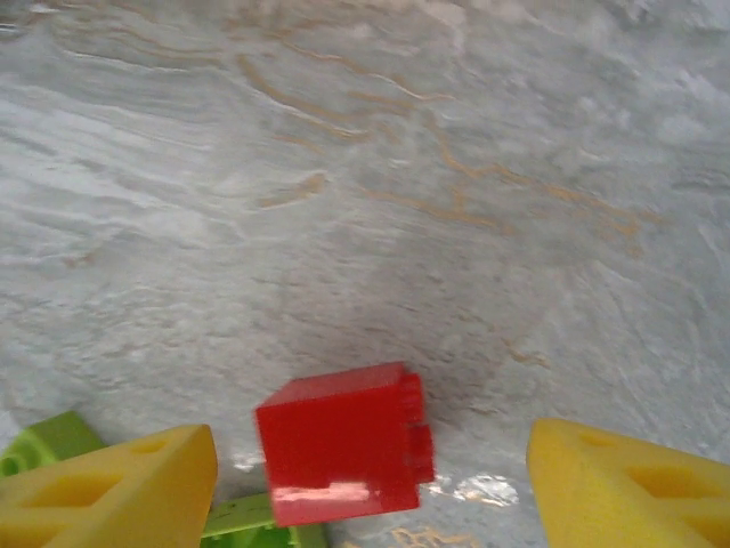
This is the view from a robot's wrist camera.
Measured point to point, the red brick at 337,440 and the table at 456,171 are 8.6 cm apart.
The camera is separated from the table at 456,171 by 13.9 cm.
A string stretched from the spot at 179,85 to the spot at 104,257 would measure 6.5 cm.
